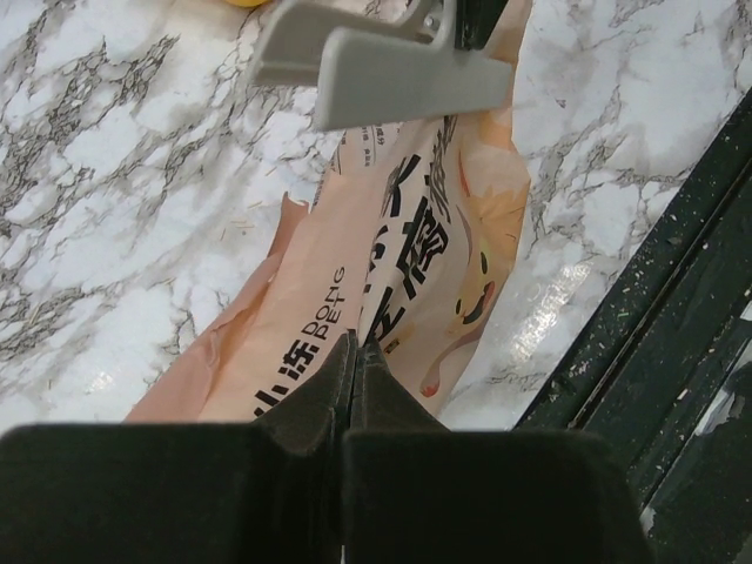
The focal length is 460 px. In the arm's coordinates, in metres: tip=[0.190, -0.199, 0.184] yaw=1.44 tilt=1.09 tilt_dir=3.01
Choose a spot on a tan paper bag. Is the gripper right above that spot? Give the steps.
Tan paper bag: at (401, 255)
Where the gripper would land: (371, 368)
Offset right in the image ≈ 0.013 m
Offset up in the image ≈ 0.029 m
Image right, in the arm's axes = (cos(yaw), sin(yaw)) = (cos(1.44), sin(1.44)) = (0.130, 0.991)
Image up, in the arm's axes = (-sin(yaw), cos(yaw)) = (-0.991, 0.130)
Move = offset right × image right + offset up × image up = 0.013 × (0.130, 0.991) + 0.029 × (-0.991, 0.130) = (-0.027, 0.017) m
New position = tip + move = (0.190, -0.199) + (-0.027, 0.017) = (0.163, -0.182) m
Distance to move = √((-0.027)² + 0.017²) = 0.032 m
Lined up (within 0.02 m)? 0.032 ≥ 0.02, so no
